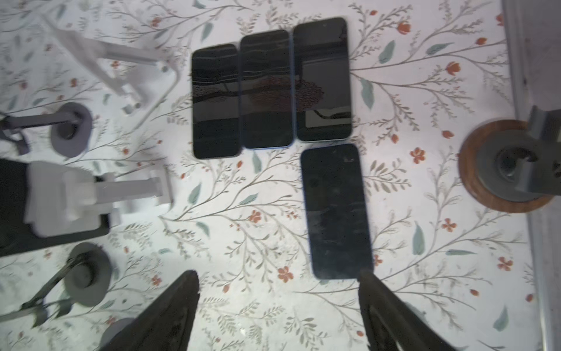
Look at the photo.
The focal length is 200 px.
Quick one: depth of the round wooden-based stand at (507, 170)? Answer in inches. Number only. 8.1
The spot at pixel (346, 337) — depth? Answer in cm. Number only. 22.7
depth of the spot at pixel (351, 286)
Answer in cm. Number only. 23.1
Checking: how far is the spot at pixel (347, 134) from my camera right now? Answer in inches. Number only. 9.4
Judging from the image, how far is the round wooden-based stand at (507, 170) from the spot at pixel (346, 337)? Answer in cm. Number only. 24.4
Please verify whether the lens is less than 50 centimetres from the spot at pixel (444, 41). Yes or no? Yes.
